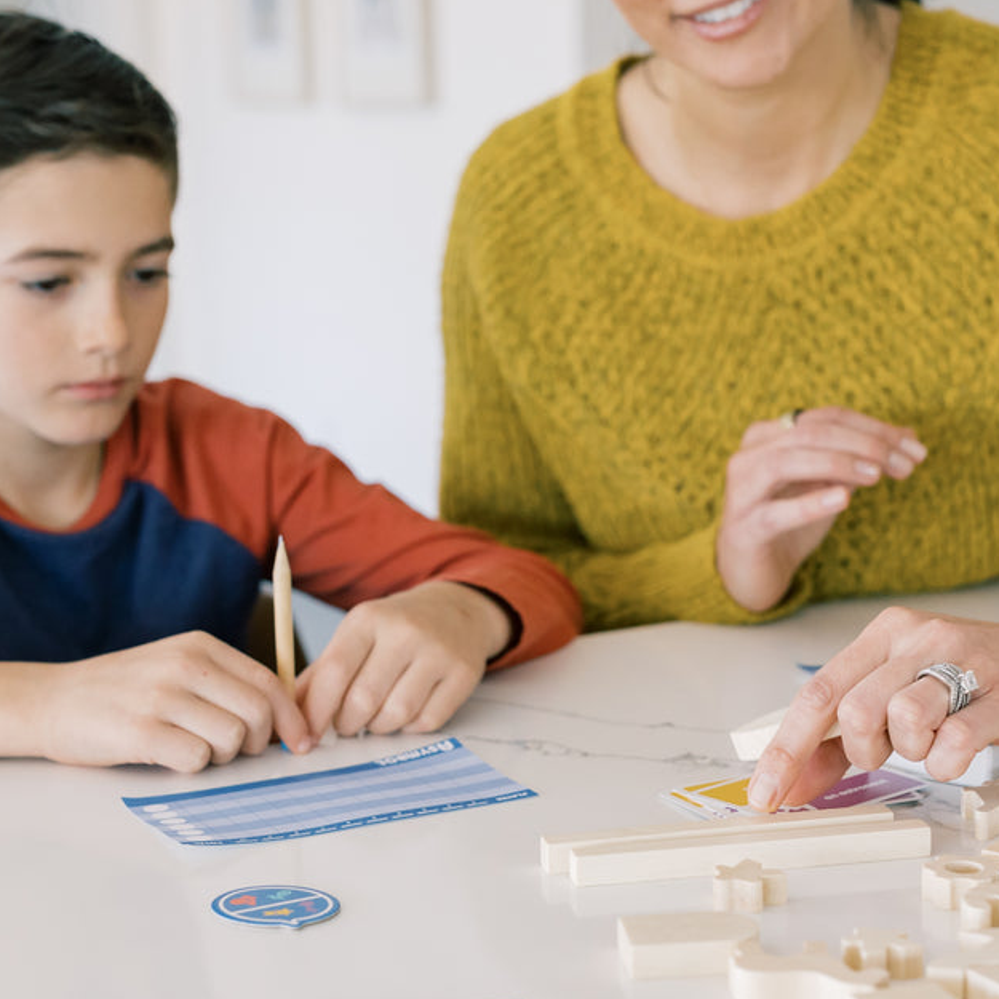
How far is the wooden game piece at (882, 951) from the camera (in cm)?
71.8
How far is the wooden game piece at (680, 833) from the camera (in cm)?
86.0
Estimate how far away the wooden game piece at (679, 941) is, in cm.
73.3
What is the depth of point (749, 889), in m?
0.796
